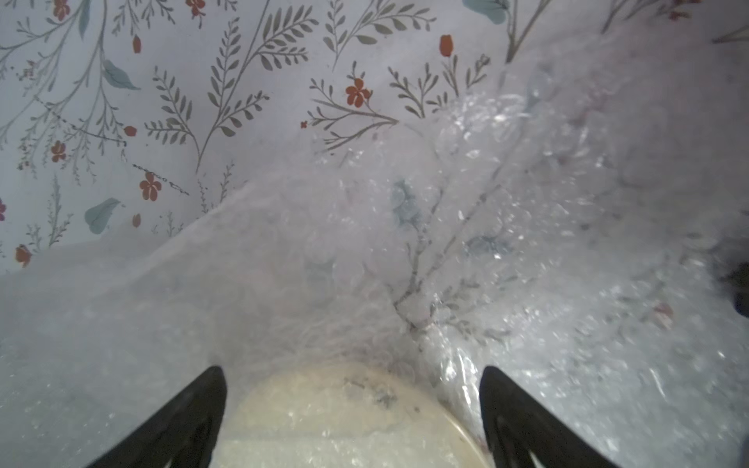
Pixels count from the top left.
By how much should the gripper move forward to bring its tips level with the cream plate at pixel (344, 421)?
The cream plate at pixel (344, 421) is 2.3 centimetres ahead.
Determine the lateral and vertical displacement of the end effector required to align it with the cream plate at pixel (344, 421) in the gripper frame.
The sideways and vertical offset from the gripper's axis to the cream plate at pixel (344, 421) is 0.6 centimetres left and 6.6 centimetres down.
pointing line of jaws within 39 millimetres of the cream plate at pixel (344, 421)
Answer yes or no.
No.
